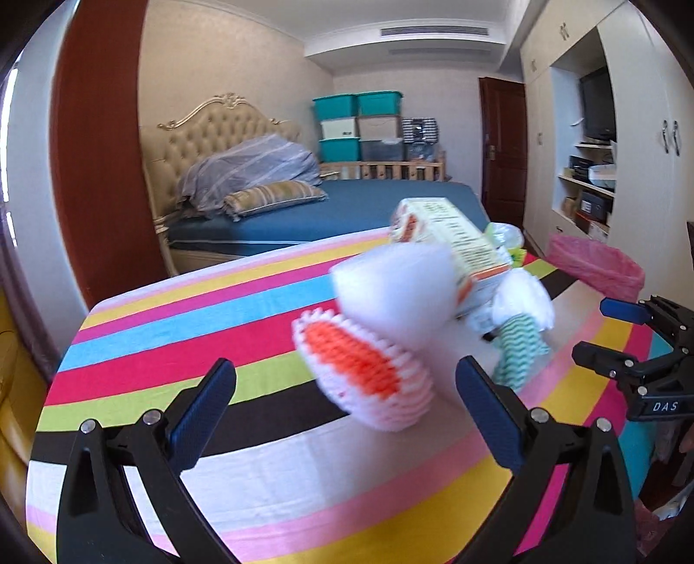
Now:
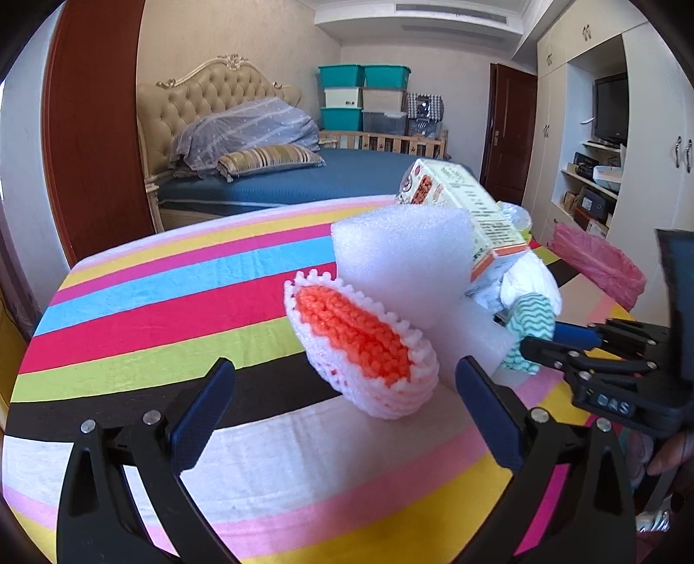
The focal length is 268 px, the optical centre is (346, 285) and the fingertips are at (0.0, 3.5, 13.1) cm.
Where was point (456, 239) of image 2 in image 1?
[437, 272]
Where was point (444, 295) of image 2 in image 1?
[430, 322]
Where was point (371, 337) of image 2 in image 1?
[367, 361]
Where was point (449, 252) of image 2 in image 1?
[431, 285]
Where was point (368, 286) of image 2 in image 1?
[364, 319]
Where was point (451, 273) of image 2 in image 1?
[434, 303]
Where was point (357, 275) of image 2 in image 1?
[354, 310]
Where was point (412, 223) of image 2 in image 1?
[399, 261]
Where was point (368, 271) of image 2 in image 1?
[363, 307]
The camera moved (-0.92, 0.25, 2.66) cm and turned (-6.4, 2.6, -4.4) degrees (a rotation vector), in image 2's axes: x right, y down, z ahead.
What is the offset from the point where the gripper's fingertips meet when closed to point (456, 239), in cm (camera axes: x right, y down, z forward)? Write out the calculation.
Same point in image 1: (437, 272)
Lens distortion: too large to triangulate
Depth ≈ 13.8 cm
Right of the camera ≈ 6.1 cm
Down from the camera ≈ -2.5 cm
Offset = (right, down, depth) − fingertips = (6.1, -2.5, 13.8) − (0.0, 3.5, 13.1) = (6.1, -6.0, 0.7) cm
Would the fingertips close on that exact spot? no
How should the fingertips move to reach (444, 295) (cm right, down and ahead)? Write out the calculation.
Same point in image 1: (430, 322)
Lens distortion: small
Corrected for the turn = (430, 322) rotated by (6.4, -2.6, 4.4) degrees = (414, 297)
Shift in x = 414 − 444 = -30 px
Pixels from centre = 414 − 346 = 68 px
Depth = (focal length × move right − pixels from centre × move ahead) / shift = (268 × (-0.92) − 68 × 2.66) / (-30) = (-246.56 − 180.88) / (-30) = -427.44 / (-30) = 14.2 cm
Right of the camera ≈ 5.5 cm
Down from the camera ≈ 0.6 cm
Offset = (right, down, depth) − fingertips = (5.5, 0.6, 14.2) − (0.0, 3.5, 13.1) = (5.5, -2.9, 1.1) cm
Would the fingertips close on that exact spot? no
